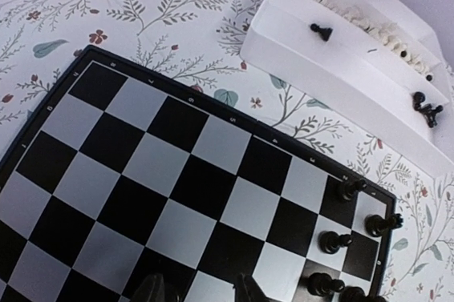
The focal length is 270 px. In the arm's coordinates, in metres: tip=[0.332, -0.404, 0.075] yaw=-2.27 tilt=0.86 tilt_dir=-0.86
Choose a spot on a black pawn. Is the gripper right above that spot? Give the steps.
Black pawn: pixel (332, 242)
Where the gripper would land: (182, 277)
Gap right in the image ≈ 0.096 m
Gap up in the image ≈ 0.017 m
Image right, in the arm's axes = (cos(yaw), sin(yaw)) = (cos(-2.27), sin(-2.27)) = (-0.644, -0.765)
Image up, in the arm's axes = (-sin(yaw), cos(yaw)) = (0.765, -0.644)
Move = gap right × image right + gap up × image up = 0.096 × (-0.644, -0.765) + 0.017 × (0.765, -0.644) = (-0.049, -0.084) m
Goal = tip + move = (0.332, -0.404) + (-0.049, -0.084) = (0.283, -0.488) m
Length of the move = √((-0.049)² + (-0.084)²) = 0.097 m
Lined up (within 0.02 m)? 0.097 ≥ 0.02, so no
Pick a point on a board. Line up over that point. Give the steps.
Board: pixel (134, 176)
Where the gripper would land: (182, 277)
Gap right in the image ≈ -0.030 m
Gap up in the image ≈ 0.058 m
Image right, in the arm's axes = (cos(yaw), sin(yaw)) = (cos(-2.27), sin(-2.27)) = (-0.644, -0.765)
Image up, in the arm's axes = (-sin(yaw), cos(yaw)) = (0.765, -0.644)
Move = gap right × image right + gap up × image up = -0.030 × (-0.644, -0.765) + 0.058 × (0.765, -0.644) = (0.064, -0.014) m
Goal = tip + move = (0.332, -0.404) + (0.064, -0.014) = (0.396, -0.418) m
Length of the move = √(0.064² + (-0.014)²) = 0.066 m
Lined up already (within 0.02 m)? 0.066 ≥ 0.02, so no
